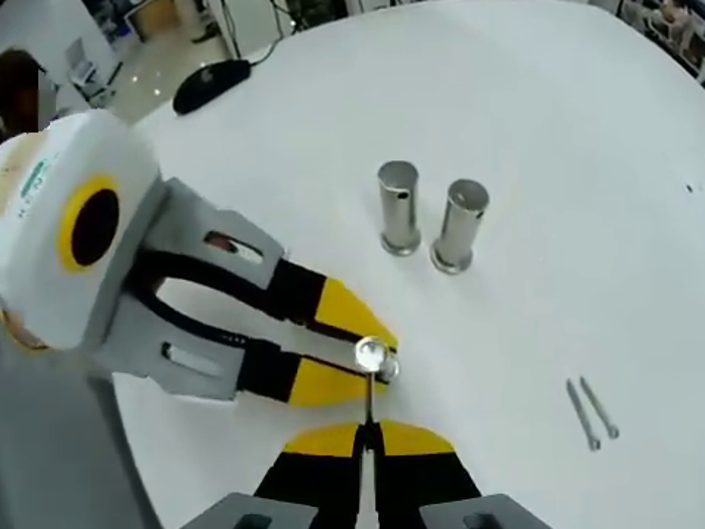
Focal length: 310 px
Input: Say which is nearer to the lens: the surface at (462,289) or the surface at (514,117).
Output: The surface at (462,289).
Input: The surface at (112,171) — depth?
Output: 6.3 centimetres.
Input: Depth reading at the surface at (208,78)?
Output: 30.4 centimetres.
